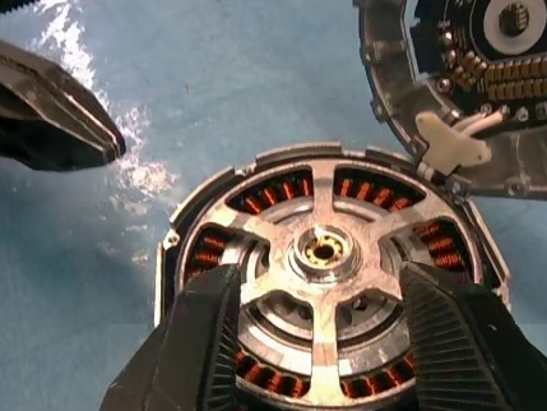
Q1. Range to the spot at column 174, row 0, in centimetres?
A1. approx. 31.4 centimetres

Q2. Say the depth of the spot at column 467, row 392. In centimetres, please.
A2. approx. 7.1 centimetres

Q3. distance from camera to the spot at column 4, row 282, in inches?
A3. approx. 7.0 inches

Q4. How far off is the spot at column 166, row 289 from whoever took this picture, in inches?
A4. approx. 5.0 inches

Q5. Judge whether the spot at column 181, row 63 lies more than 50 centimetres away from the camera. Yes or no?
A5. no

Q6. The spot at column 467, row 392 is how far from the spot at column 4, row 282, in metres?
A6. approx. 0.165 metres

